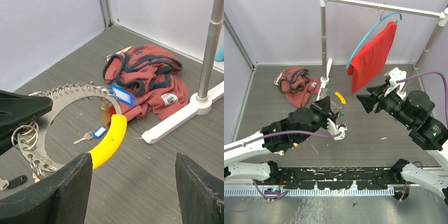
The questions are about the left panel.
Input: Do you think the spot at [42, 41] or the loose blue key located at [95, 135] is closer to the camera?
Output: The loose blue key located at [95, 135]
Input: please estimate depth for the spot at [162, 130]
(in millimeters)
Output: Roughly 626 millimeters
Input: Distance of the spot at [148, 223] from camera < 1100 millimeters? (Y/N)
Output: Y
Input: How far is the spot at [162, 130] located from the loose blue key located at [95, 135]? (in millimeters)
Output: Roughly 171 millimeters
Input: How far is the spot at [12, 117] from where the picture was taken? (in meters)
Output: Roughly 0.227 meters
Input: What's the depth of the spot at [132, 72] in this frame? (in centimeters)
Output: Roughly 70.9 centimeters
